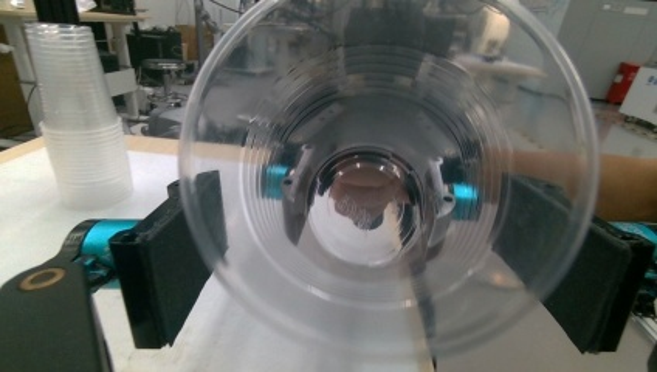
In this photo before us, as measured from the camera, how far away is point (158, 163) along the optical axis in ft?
1.591

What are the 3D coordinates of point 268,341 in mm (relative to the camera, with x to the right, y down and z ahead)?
(-43, 115, 245)

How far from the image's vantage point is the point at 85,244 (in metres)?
0.074

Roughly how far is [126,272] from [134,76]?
282.6 cm

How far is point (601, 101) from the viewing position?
3684 millimetres

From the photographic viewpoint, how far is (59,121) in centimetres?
32.2

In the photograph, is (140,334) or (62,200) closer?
(140,334)

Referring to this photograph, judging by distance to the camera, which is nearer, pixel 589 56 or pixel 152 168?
pixel 152 168

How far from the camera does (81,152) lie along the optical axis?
1.096ft

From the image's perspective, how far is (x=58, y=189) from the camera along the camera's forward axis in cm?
38.4

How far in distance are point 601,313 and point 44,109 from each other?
17.02 inches

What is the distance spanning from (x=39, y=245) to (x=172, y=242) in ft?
1.050

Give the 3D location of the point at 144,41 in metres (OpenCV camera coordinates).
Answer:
(-1.720, -1.362, 3.144)

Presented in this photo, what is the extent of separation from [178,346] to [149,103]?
115.89 inches

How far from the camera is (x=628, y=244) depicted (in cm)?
6.5

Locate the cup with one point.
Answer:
(388, 179)

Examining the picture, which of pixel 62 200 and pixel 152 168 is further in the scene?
pixel 152 168

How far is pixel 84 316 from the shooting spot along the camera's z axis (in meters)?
0.051
